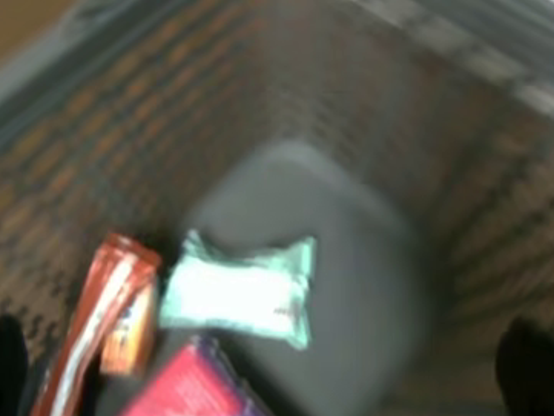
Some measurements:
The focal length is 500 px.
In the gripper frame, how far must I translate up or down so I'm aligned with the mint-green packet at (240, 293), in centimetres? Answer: down 19.7
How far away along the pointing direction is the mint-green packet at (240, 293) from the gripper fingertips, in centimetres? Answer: 24.6
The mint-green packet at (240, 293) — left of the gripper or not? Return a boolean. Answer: true
